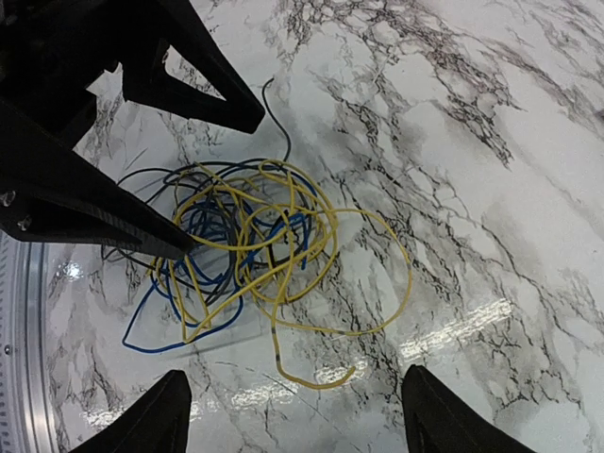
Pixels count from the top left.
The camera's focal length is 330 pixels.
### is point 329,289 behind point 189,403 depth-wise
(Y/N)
Y

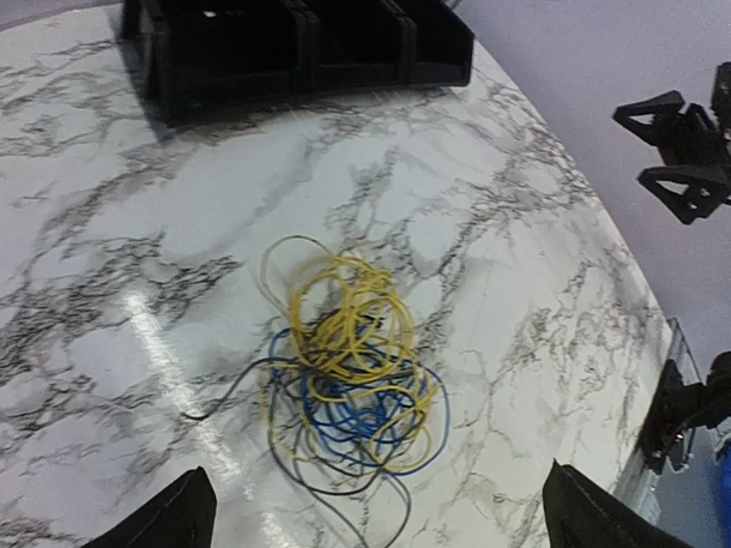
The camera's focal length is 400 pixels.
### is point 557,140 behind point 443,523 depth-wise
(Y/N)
Y

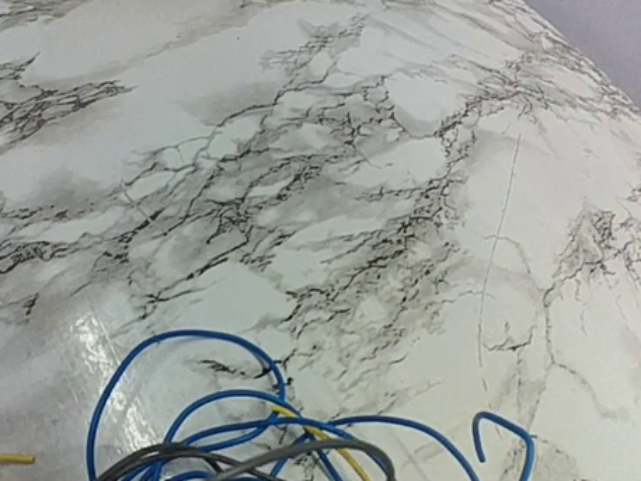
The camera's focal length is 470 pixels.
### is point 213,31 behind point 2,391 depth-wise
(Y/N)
Y

